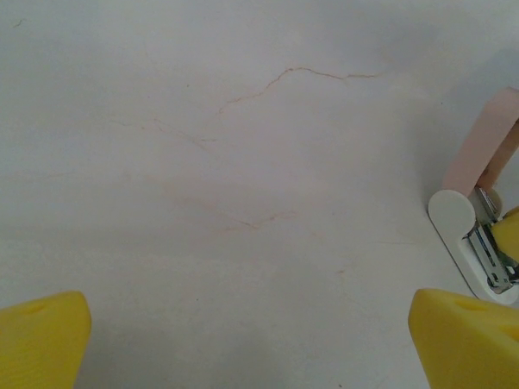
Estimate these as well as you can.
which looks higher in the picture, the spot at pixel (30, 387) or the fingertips The fingertips.
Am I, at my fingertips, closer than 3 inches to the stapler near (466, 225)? No.
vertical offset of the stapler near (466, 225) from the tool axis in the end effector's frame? 1.0 inches down.
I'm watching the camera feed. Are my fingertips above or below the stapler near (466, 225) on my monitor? Below.
